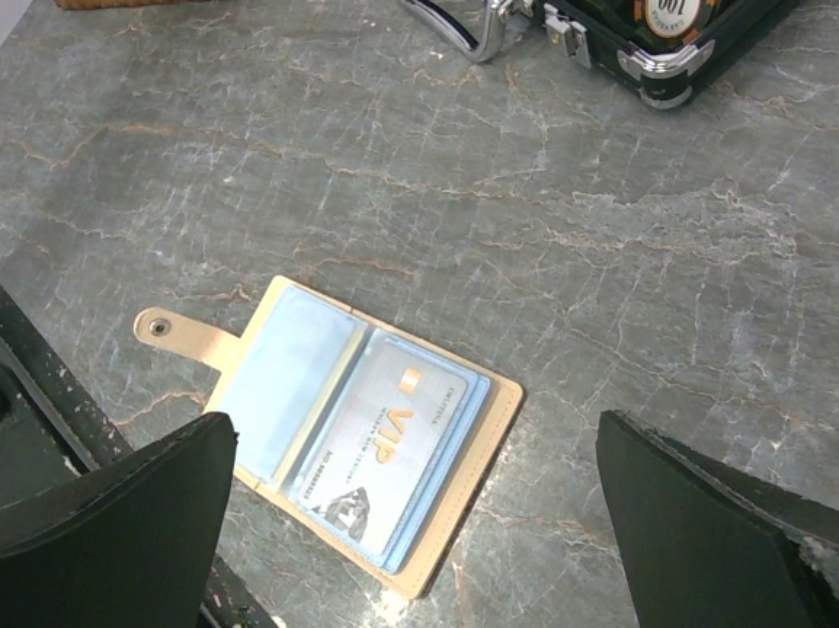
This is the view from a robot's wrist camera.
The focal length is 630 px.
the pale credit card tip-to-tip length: 87 mm
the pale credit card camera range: 288 mm
